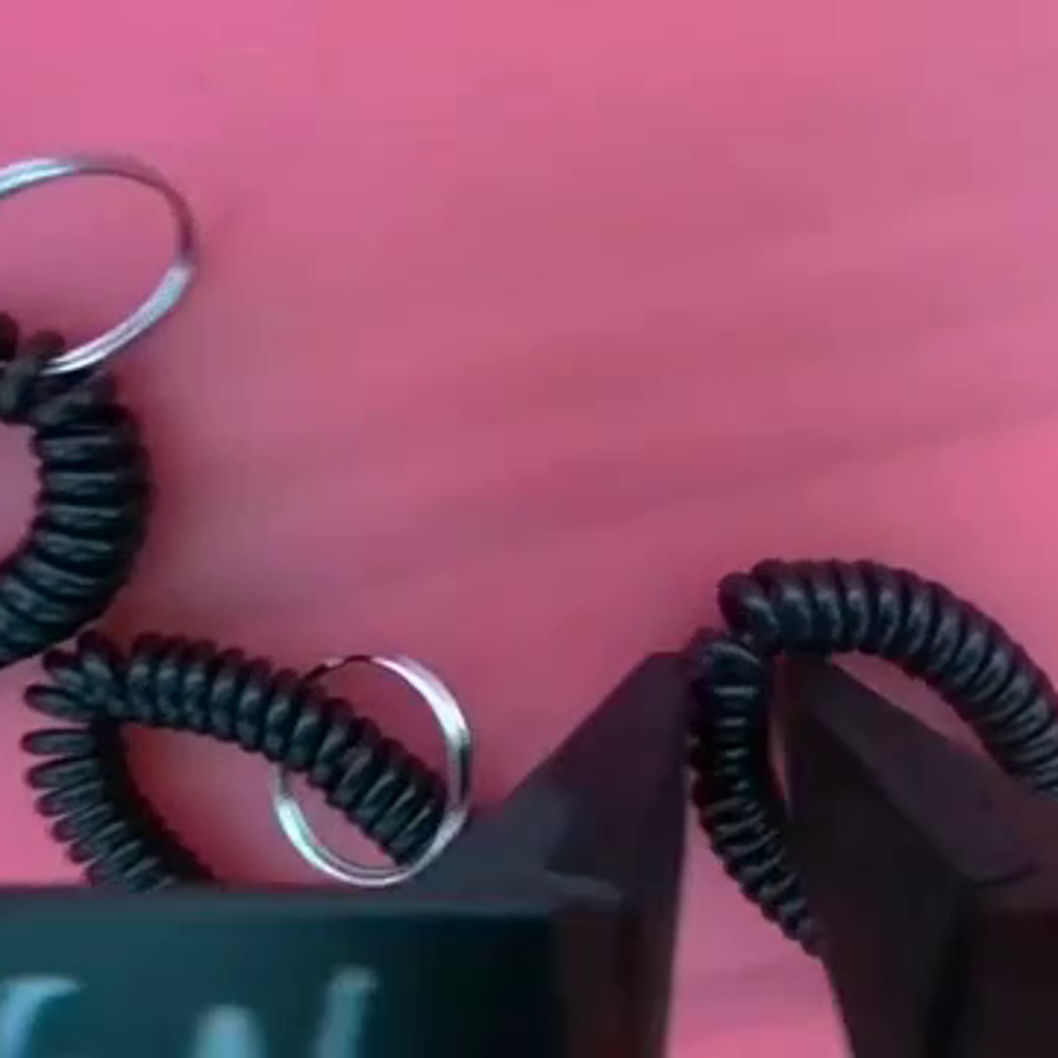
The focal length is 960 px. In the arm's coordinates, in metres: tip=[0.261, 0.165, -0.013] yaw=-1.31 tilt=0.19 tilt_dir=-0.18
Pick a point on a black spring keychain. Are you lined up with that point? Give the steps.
Black spring keychain: pixel (909, 662)
Spot straight below the gripper: (739, 703)
Gap right in the picture ≈ 0.018 m
Gap up in the picture ≈ 0.006 m
Picture right, in the arm's axes = (cos(yaw), sin(yaw)) = (cos(-1.31), sin(-1.31)) = (0.258, -0.966)
Picture up, in the arm's axes = (-sin(yaw), cos(yaw)) = (0.966, 0.258)
Move = gap right × picture right + gap up × picture up = 0.018 × (0.258, -0.966) + 0.006 × (0.966, 0.258) = (0.010, -0.016) m
New position = tip + move = (0.261, 0.165) + (0.010, -0.016) = (0.271, 0.149) m
Length of the move = √(0.010² + (-0.016)²) = 0.019 m
Lined up (within 0.02 m)? 0.019 < 0.02, so yes
